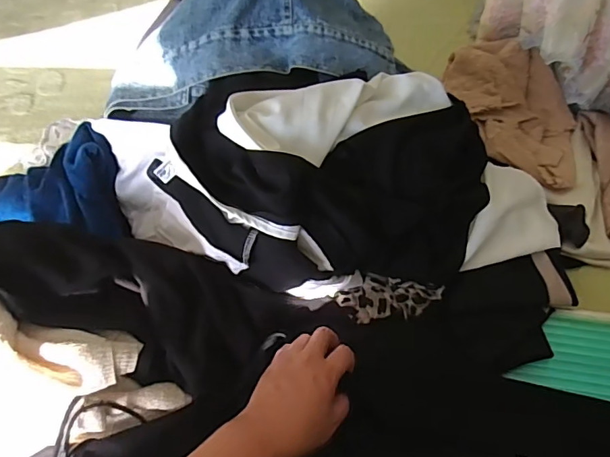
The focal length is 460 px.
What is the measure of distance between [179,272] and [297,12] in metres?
0.33

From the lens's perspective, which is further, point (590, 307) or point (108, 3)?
point (108, 3)

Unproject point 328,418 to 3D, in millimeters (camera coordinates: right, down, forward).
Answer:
(24, 168, 435)

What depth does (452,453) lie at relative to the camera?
1.569 feet

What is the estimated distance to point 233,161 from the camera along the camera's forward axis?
47.1cm

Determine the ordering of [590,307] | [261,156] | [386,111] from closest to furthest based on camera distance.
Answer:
[261,156]
[386,111]
[590,307]

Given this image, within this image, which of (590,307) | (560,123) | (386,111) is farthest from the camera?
(560,123)

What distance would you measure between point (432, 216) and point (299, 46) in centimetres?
25.7

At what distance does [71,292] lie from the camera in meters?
0.46

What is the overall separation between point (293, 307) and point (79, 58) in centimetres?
97.3

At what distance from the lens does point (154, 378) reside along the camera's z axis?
18.54 inches

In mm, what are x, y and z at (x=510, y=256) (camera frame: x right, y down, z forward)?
(258, 35, 554)

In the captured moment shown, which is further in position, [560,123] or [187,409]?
[560,123]

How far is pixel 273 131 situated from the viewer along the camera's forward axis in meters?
0.46

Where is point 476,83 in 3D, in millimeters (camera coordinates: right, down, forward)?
(315, -266, 787)

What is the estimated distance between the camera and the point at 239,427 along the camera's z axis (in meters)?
0.40

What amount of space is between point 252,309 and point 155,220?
16.9 cm

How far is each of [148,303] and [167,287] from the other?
22 mm

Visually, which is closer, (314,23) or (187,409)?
(187,409)

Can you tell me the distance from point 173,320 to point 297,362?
0.13 meters

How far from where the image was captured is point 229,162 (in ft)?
1.55

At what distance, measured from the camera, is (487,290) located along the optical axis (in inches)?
21.18

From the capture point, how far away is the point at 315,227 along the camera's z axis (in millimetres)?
484
